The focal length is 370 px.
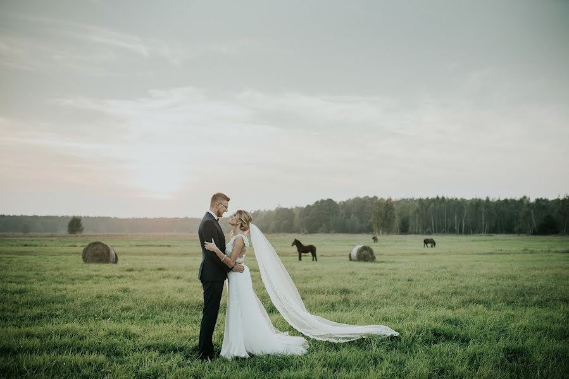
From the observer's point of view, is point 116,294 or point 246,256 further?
point 246,256

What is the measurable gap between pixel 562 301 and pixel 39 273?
74.6 feet

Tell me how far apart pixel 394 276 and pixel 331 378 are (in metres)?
13.5

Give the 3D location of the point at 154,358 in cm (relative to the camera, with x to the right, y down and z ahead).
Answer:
(-235, 305, 662)

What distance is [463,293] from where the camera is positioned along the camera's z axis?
1382 centimetres

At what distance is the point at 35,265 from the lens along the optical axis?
22234mm

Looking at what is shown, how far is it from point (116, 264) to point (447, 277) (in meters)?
20.1

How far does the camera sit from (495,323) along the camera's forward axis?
9.15 meters

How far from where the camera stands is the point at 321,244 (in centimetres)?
6125

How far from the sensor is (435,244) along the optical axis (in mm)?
59531

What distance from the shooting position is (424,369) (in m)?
6.14

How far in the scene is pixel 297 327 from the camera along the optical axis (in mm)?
7684

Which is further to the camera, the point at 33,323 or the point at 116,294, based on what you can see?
the point at 116,294

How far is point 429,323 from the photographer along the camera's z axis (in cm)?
872

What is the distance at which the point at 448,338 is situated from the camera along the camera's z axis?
26.4ft

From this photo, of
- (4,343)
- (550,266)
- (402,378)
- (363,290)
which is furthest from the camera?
(550,266)

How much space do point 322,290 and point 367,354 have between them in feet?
24.4

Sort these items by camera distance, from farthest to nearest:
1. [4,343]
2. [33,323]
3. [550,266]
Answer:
1. [550,266]
2. [33,323]
3. [4,343]

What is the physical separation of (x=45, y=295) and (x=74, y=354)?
24.3 ft

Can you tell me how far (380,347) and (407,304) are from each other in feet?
16.3

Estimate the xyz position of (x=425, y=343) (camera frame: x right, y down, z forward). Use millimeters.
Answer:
(2938, 3223, 7688)

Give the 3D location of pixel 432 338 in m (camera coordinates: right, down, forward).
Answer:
(3.17, 3.21, 7.88)

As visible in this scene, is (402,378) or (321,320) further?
(321,320)
